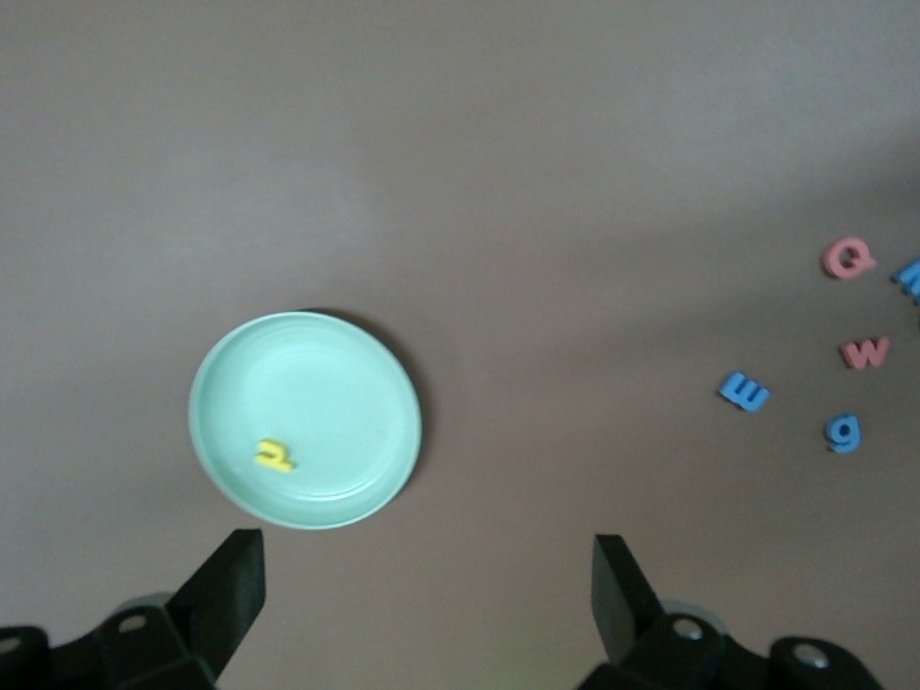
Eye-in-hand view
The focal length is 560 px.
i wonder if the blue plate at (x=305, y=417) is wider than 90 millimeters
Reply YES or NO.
YES

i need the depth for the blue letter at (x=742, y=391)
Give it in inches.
19.2 inches

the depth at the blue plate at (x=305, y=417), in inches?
19.7 inches

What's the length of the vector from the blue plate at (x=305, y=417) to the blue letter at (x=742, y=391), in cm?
38.8 centimeters

